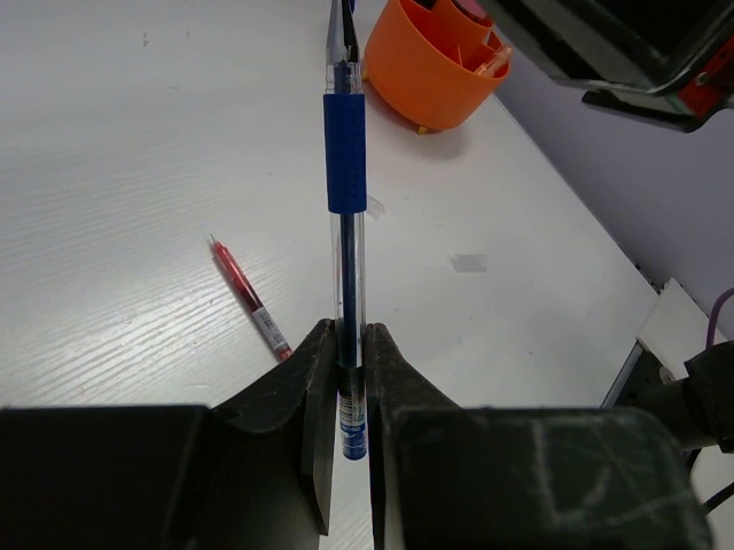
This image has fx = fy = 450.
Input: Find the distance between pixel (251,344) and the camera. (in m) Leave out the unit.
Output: 0.298
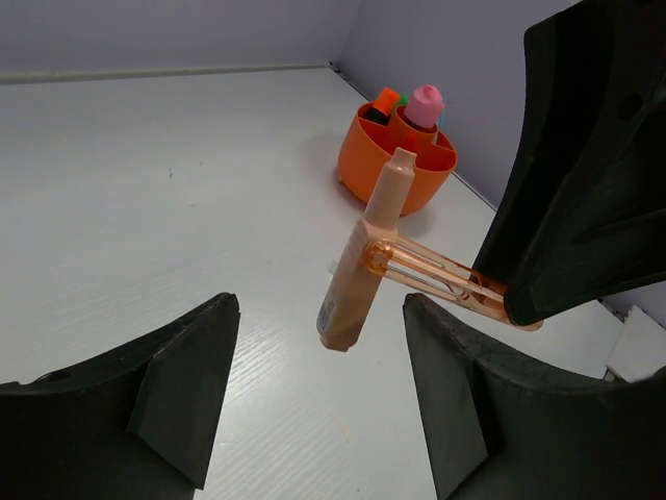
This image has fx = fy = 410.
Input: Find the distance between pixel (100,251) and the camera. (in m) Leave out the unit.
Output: 0.366
